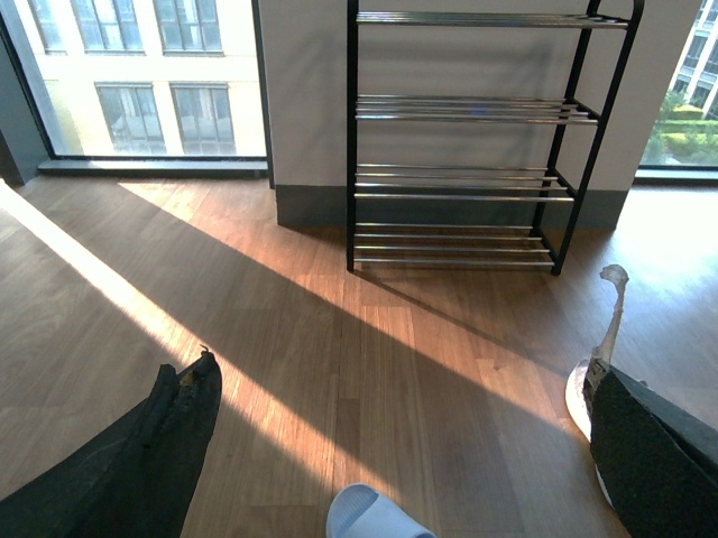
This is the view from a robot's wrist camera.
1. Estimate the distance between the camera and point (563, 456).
64.4 cm.
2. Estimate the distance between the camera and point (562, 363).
78.4 cm.
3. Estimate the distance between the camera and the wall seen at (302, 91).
100.7 cm.
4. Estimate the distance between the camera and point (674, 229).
118.2 cm.
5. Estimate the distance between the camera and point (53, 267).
105.2 cm.
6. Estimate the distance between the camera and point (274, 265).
104.8 cm.
